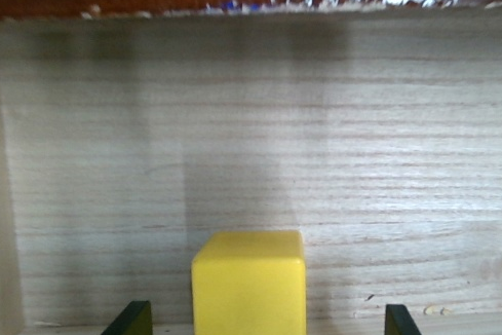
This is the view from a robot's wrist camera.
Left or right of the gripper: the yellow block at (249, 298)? Going by the photo, left.
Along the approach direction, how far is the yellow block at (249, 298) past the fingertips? 1.1 cm or so.
